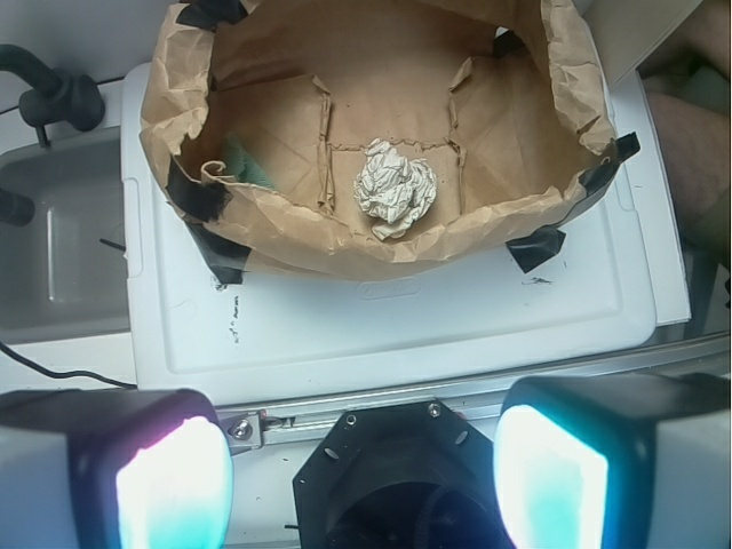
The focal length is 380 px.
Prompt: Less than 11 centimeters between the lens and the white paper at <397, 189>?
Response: No.

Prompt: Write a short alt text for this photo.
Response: A crumpled ball of white paper sits inside an open brown paper bag held with black tape on a white surface.

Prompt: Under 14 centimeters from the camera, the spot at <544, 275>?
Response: No.

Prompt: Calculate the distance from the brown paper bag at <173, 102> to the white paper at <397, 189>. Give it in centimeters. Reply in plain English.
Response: Just about 15.0 centimeters.

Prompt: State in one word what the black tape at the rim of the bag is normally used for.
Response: Sticking

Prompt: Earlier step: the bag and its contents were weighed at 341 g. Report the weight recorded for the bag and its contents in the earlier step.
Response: The recorded weight was 341 g.

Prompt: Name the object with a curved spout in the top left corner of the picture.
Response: It is a black faucet.

